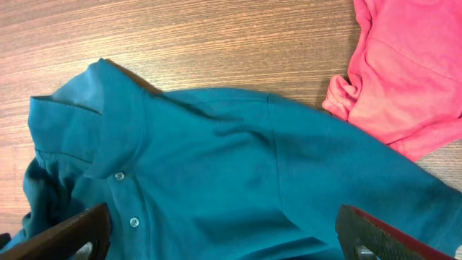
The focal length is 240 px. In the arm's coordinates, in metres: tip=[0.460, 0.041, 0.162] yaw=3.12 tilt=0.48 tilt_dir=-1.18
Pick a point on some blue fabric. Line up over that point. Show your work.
Blue fabric: pixel (244, 165)
Spot straight below the gripper: (259, 164)
Offset right in the picture ≈ -0.017 m
Offset up in the picture ≈ -0.003 m
Picture right, in the arm's axes = (cos(yaw), sin(yaw)) = (cos(3.12), sin(3.12)) = (-1.000, 0.022)
Picture up, in the arm's axes = (-sin(yaw), cos(yaw)) = (-0.022, -1.000)
Move = offset right * picture right + offset up * picture up = -0.017 * (-1.000, 0.022) + (-0.003) * (-0.022, -1.000) = (0.017, 0.003) m
Target = tip + move = (0.460, 0.041) + (0.017, 0.003) = (0.477, 0.044) m
Distance to move = sqrt(0.017^2 + 0.003^2) = 0.017 m
Lined up to begin with (within 0.02 m)? 0.017 < 0.02, so yes
